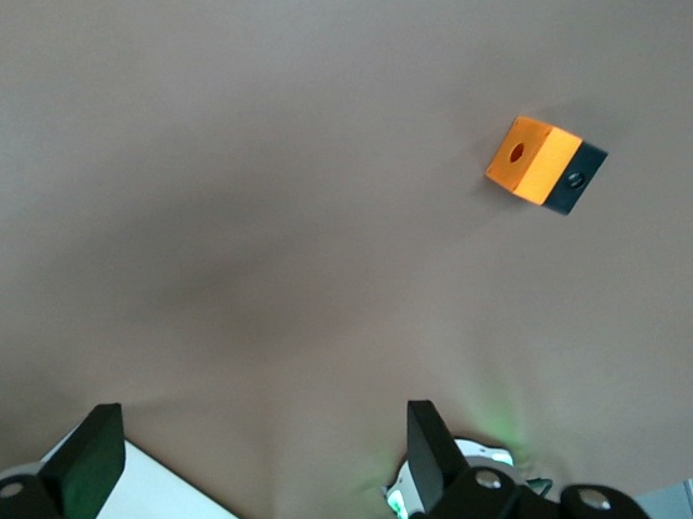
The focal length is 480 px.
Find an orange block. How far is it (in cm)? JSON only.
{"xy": [536, 151], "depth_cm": 45.8}
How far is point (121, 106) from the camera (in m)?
0.496
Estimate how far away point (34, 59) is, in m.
0.476
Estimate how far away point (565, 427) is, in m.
0.683
